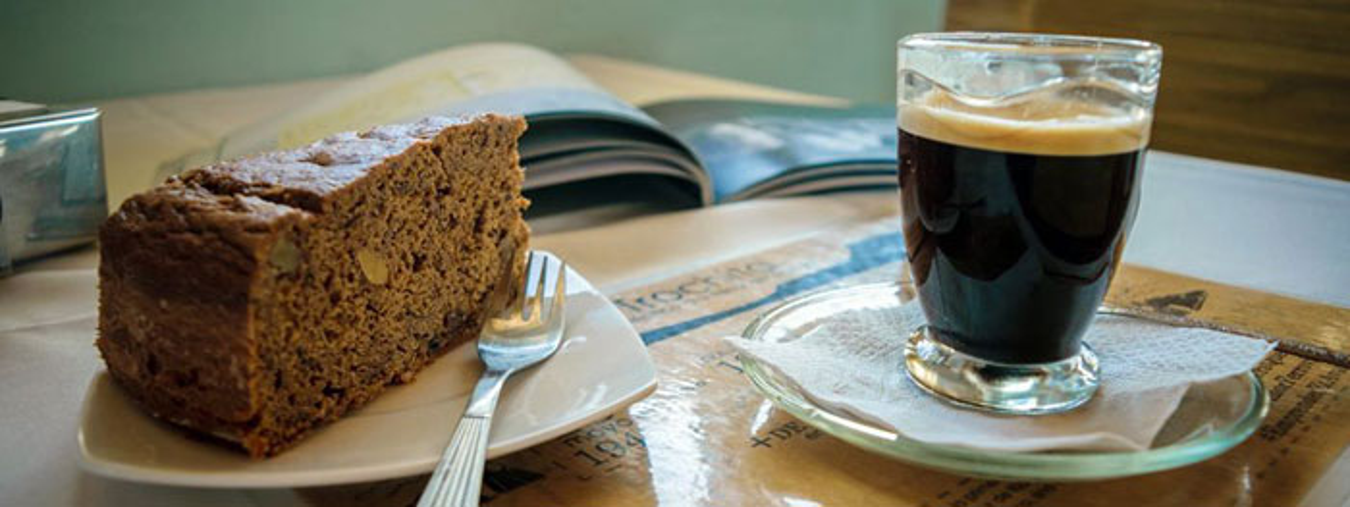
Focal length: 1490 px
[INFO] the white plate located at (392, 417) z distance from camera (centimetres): 40.4
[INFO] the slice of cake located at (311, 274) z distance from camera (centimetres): 40.2
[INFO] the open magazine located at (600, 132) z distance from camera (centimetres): 68.3
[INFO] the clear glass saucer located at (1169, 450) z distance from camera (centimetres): 36.3
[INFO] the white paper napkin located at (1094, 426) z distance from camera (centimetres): 38.4
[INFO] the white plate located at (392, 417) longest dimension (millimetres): 151
